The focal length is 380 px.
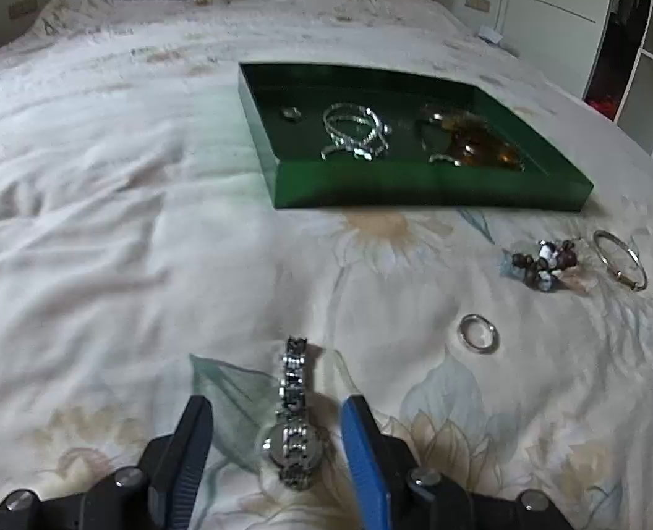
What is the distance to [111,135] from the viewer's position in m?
0.28

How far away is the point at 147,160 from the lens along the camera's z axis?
0.821ft

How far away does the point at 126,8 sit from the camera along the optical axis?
981mm

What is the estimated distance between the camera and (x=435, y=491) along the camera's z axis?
0.228ft

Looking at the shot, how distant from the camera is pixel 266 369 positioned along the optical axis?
151 millimetres

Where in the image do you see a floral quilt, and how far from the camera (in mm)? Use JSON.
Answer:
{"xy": [34, 234], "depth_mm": 187}

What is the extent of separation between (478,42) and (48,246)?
1.37 metres

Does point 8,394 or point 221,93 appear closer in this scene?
point 8,394

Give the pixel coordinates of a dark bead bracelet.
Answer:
[545,262]

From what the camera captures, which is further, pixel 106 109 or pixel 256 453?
pixel 106 109

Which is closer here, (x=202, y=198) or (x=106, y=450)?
(x=106, y=450)

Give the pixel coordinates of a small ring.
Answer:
[290, 113]

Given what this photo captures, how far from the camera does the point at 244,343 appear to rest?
0.16 m

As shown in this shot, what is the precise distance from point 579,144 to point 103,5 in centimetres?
146.8

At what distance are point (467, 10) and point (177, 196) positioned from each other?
2272mm

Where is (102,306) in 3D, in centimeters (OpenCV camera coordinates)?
(-10.5, 1.8, 15.7)

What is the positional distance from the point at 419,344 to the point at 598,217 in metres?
0.28

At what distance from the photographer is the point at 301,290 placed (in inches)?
7.12

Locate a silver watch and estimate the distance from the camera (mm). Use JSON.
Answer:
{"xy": [295, 419], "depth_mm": 139}

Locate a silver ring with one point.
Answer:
(480, 333)

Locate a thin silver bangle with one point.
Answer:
(619, 259)

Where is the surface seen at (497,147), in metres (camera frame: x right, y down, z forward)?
(0.172, -0.119, 0.341)

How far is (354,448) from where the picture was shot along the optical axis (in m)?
0.10
